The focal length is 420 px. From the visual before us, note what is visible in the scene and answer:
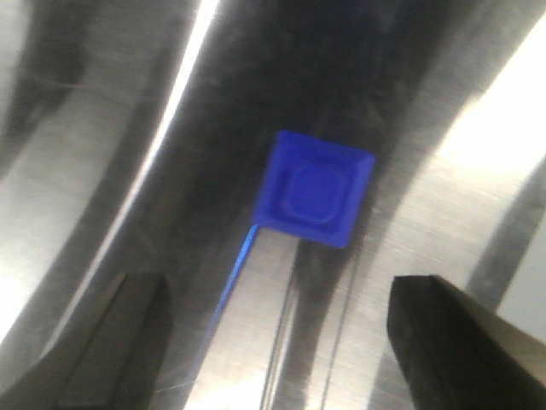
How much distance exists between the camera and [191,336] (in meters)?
0.264

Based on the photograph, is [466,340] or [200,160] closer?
[466,340]

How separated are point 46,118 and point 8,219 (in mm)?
66

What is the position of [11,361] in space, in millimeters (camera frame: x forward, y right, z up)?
(266, -164, -105)

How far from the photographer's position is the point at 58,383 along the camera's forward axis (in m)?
0.068

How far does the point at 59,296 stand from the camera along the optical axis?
10.42 inches

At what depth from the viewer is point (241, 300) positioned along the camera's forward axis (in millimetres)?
263

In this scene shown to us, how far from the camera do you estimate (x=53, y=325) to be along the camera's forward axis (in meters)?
0.265

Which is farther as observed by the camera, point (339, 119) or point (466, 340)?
point (339, 119)

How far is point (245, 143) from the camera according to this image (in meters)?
0.258

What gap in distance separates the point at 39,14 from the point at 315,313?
246 millimetres

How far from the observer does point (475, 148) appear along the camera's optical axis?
258 mm

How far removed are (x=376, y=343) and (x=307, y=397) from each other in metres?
0.054

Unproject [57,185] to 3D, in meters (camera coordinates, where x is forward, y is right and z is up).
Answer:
(0.260, -0.133, 0.005)

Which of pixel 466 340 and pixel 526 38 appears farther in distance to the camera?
pixel 526 38

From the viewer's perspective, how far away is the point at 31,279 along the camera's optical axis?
0.866 ft

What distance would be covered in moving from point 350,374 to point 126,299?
20.9 cm

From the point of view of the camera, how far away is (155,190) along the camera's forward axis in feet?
0.856

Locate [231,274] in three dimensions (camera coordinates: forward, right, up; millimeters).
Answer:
(262, -27, -51)

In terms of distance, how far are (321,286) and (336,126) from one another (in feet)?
0.323

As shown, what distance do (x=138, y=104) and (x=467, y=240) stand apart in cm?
21.6
